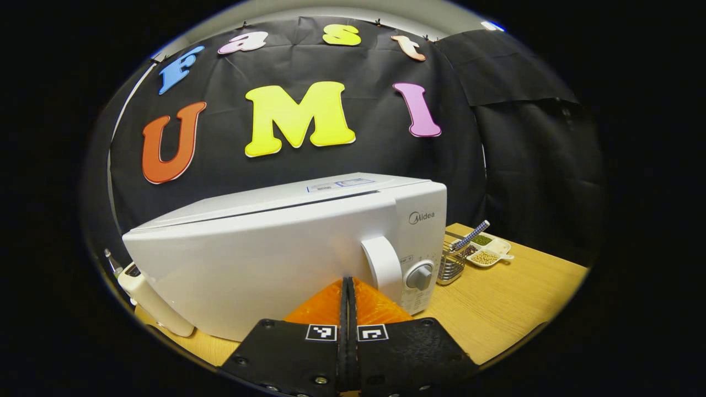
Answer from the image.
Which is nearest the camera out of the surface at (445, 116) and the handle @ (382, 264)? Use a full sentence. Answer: Of the surface at (445, 116) and the handle @ (382, 264), the one in front from the camera's view is the handle @ (382, 264).
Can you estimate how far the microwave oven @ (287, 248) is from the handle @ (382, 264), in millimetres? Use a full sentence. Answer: The distance from the handle @ (382, 264) to the microwave oven @ (287, 248) is 73 mm.
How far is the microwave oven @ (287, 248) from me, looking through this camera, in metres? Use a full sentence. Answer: The camera sees the microwave oven @ (287, 248) at a depth of 0.120 m.
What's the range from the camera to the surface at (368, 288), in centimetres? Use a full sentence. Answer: The range from the camera to the surface at (368, 288) is 11.9 cm.
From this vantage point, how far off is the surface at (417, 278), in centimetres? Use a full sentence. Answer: Relative to the camera, the surface at (417, 278) sits at a depth of 17.6 cm.
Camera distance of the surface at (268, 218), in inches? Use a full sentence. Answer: The surface at (268, 218) has a depth from the camera of 4.6 in.
